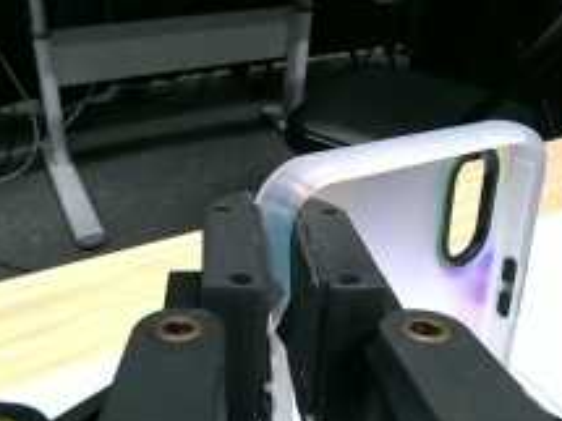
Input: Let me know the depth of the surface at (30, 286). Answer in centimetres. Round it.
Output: 31 centimetres
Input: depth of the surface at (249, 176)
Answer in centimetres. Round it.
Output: 167 centimetres
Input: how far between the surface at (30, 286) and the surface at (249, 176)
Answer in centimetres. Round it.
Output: 137 centimetres
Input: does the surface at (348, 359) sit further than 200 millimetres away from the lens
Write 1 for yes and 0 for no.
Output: 0
